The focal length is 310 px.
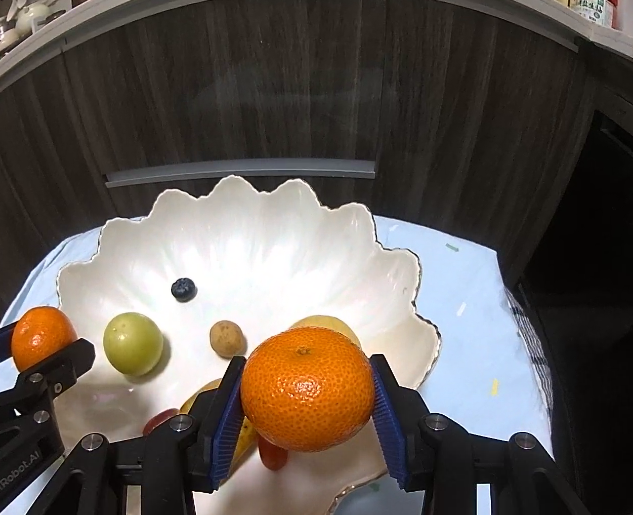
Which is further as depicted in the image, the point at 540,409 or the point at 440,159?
the point at 440,159

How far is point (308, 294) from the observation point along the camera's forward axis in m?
0.256

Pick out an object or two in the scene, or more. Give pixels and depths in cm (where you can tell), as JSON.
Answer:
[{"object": "pale blue cloth", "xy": [464, 306], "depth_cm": 24.8}, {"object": "dark appliance", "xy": [631, 287]}, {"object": "green fruit", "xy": [132, 345], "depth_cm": 18.3}, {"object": "white scalloped bowl", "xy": [253, 215], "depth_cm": 27.5}]

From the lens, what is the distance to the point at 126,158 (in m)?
0.540

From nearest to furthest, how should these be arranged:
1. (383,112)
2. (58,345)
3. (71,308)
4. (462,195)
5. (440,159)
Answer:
(58,345)
(71,308)
(383,112)
(440,159)
(462,195)

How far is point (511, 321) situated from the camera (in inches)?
9.04

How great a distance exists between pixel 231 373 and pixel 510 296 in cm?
27.0

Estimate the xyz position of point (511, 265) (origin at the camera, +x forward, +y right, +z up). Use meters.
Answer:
(0.664, 0.483, -0.010)

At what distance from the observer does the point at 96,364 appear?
19.2cm

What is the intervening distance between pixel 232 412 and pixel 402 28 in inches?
20.09

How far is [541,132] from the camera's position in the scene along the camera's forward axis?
442mm

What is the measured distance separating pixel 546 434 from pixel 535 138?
526 mm

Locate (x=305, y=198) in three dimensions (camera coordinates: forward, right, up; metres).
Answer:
(0.263, -0.009, 0.051)

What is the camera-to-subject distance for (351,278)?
0.779 ft

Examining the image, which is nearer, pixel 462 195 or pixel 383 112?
pixel 383 112

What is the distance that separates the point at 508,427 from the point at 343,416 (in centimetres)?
17.2

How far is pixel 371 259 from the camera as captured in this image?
0.227 metres

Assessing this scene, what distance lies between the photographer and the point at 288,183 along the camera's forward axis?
0.265m
